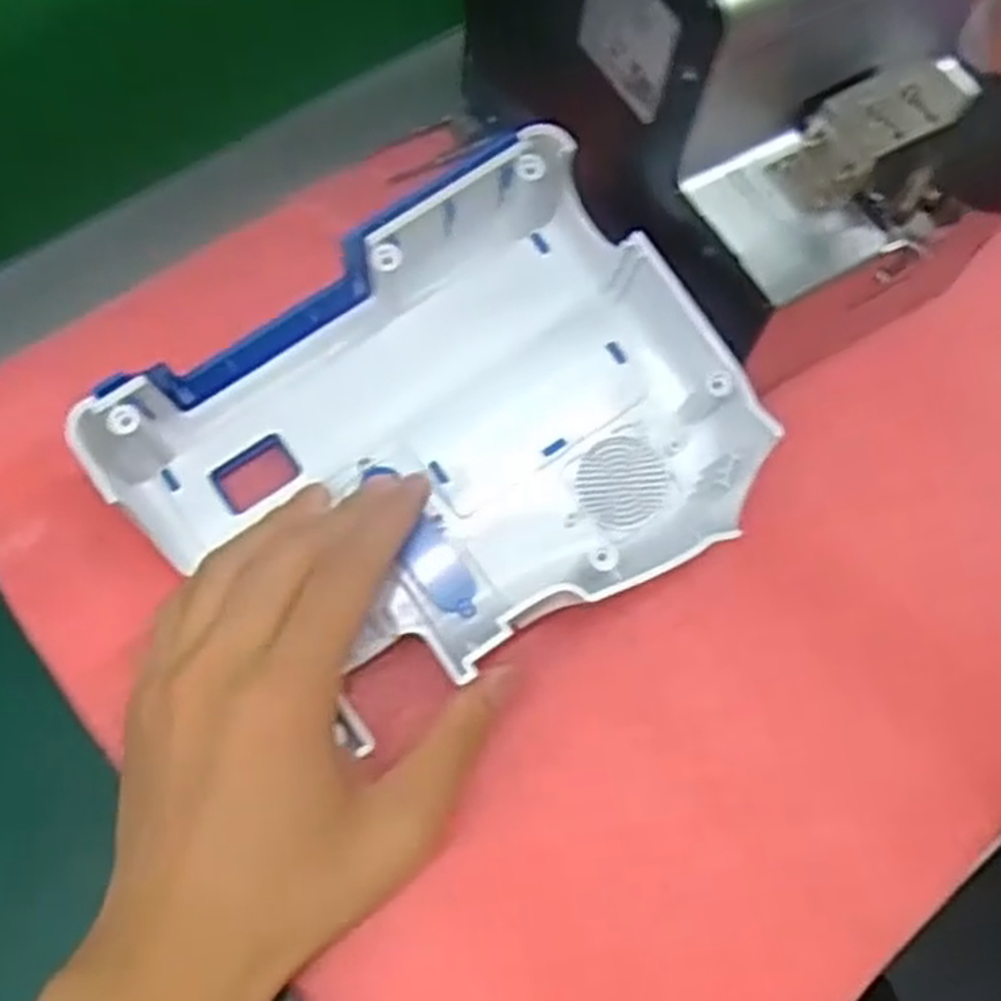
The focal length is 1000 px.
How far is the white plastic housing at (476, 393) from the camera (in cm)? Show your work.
Edge pixels: (179, 573), (670, 266)
Real size: about 18.2 cm
Size in the image = sqrt((670 - 179)^2 + (573 - 266)^2) = 579 px
Distance from the camera = focal length * real size / size in the image = 1000 * 18.2 / 579 = 31.4 cm
